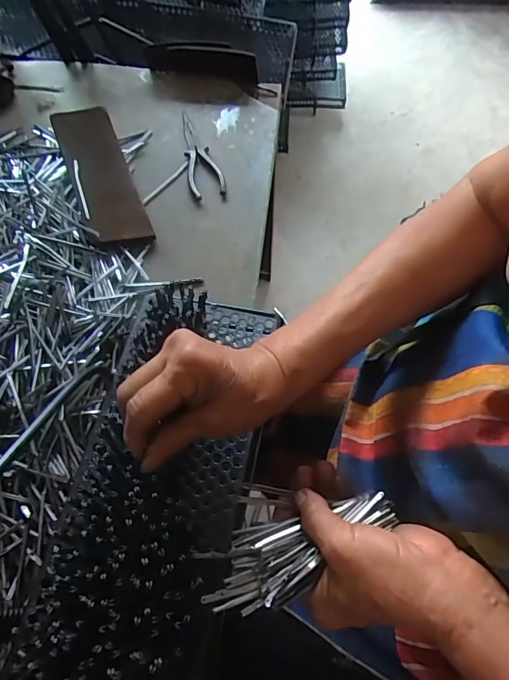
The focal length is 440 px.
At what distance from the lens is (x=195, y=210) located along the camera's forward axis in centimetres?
60.9

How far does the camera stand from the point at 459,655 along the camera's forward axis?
0.759ft

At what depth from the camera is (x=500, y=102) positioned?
1414mm

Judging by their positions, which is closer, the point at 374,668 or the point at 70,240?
the point at 374,668

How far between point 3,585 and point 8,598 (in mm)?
15

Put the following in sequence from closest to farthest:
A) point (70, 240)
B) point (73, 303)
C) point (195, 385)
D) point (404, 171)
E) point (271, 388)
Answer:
1. point (195, 385)
2. point (271, 388)
3. point (73, 303)
4. point (70, 240)
5. point (404, 171)

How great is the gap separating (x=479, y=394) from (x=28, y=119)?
2.545ft

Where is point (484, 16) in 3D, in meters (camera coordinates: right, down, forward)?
(0.857, -1.203, 1.628)

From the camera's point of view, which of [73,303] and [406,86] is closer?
[73,303]

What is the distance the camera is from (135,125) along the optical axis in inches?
27.23

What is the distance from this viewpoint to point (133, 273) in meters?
0.564

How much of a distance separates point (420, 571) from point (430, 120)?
1513 mm

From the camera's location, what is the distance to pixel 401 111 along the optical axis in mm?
1431

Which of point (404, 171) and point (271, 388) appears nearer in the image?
point (271, 388)

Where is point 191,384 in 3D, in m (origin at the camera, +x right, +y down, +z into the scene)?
(-0.039, 0.027, 0.266)

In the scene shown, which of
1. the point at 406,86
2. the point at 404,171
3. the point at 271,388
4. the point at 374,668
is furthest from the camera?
the point at 406,86

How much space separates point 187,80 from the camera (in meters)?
0.743

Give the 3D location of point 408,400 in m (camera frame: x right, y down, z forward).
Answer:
(0.121, 0.048, 0.344)

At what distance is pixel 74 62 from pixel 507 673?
95.6cm

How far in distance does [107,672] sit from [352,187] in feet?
4.163

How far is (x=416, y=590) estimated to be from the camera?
0.241 meters

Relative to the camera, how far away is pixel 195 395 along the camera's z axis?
0.884ft

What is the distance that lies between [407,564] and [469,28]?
1998mm
